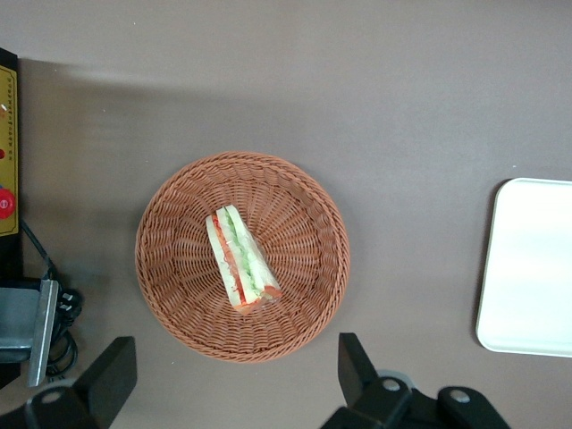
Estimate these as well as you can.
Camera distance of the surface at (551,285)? Depth: 51.9 cm.
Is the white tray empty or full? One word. Empty
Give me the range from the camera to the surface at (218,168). Roughly 46.7 cm from the viewpoint.
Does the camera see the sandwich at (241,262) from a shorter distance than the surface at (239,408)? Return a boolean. True
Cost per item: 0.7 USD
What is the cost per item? The cost per item is 0.7 USD.
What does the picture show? A sandwich wedge lies in a round wicker basket on a grey surface, with a white tray to the right and a yellow panel with a red button to the left.
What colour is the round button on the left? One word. Red
